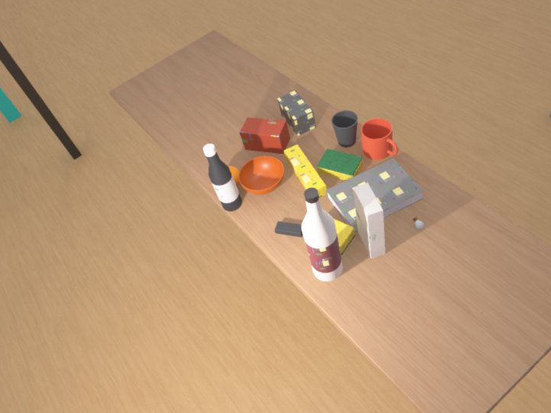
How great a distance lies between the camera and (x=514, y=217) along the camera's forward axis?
6.674 feet

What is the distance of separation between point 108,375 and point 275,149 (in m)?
1.15

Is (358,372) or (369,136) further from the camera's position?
(358,372)

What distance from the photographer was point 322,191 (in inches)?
54.79

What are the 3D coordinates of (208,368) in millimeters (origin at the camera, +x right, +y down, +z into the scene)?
(-254, 617, 1893)

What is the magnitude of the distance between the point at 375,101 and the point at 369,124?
1248 millimetres

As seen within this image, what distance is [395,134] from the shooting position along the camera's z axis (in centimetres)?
245.9

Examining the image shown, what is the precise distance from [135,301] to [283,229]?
1082mm

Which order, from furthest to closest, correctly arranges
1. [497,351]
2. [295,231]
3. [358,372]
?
1. [358,372]
2. [295,231]
3. [497,351]

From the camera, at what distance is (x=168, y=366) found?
1930mm

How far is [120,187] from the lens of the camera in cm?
261.4

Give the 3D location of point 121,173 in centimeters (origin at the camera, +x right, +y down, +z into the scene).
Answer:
(-82.9, -17.8, 268.0)

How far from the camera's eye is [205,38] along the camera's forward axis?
6.721 feet

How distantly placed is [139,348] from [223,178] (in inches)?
40.09

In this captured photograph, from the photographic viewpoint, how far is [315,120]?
63.39 inches

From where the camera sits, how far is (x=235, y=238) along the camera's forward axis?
7.388ft

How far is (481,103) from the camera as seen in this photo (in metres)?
2.47

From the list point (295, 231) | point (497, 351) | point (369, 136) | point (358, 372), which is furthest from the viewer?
point (358, 372)

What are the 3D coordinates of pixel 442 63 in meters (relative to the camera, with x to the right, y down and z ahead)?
(0.917, -0.784, 2.717)

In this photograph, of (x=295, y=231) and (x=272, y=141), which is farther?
(x=272, y=141)

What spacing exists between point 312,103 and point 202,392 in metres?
1.12

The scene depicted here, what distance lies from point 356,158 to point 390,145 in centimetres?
10.5
